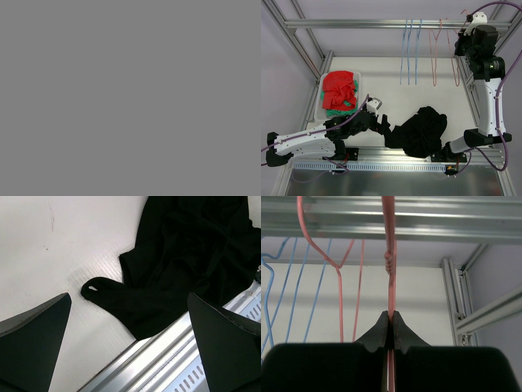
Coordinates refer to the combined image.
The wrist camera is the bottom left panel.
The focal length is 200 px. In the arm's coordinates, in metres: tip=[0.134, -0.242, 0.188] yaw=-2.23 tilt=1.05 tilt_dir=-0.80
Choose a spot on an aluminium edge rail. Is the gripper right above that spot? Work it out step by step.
Aluminium edge rail: at (171, 363)
Spot straight below the gripper: (105, 301)
Offset right in the image ~ 0.113 m
Offset up in the image ~ -0.103 m
Image right, in the arm's axes = (cos(yaw), sin(yaw)) = (cos(-2.23), sin(-2.23)) = (-0.612, -0.790)
Image up, in the arm's axes = (-sin(yaw), cos(yaw)) = (0.790, -0.612)
Move = offset right * image right + offset up * image up = 0.113 * (-0.612, -0.790) + (-0.103) * (0.790, -0.612) = (-0.151, -0.026) m
New position = tip + move = (0.134, -0.242) + (-0.151, -0.026) = (-0.017, -0.268) m
Length of the move = sqrt((-0.151)**2 + (-0.026)**2) = 0.153 m
Lined up (within 0.02 m)? 0.153 >= 0.02, so no
